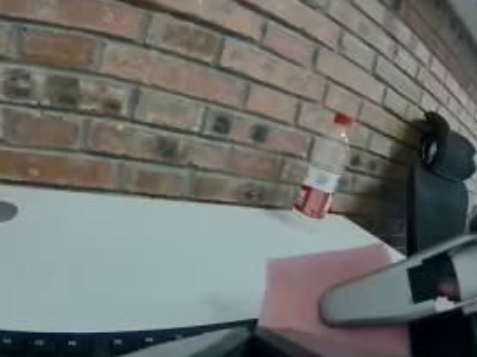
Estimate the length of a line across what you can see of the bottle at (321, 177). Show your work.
Physical span: about 21.2 cm
Opposite edges: (306, 226), (342, 114)
Apparent span = sqrt((342 - 306)^2 + (226 - 114)^2) = 118 px
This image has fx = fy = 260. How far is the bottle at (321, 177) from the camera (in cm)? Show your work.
Distance from the camera = focal length * physical span / apparent span = 260 * 21.2 / 118 = 46.7 cm
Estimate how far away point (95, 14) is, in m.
0.299
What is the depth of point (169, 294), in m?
0.247
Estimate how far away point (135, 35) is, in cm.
33.7
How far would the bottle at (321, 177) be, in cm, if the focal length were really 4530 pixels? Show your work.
Distance from the camera = focal length * physical span / apparent span = 4530 * 21.2 / 118 = 813.9 cm
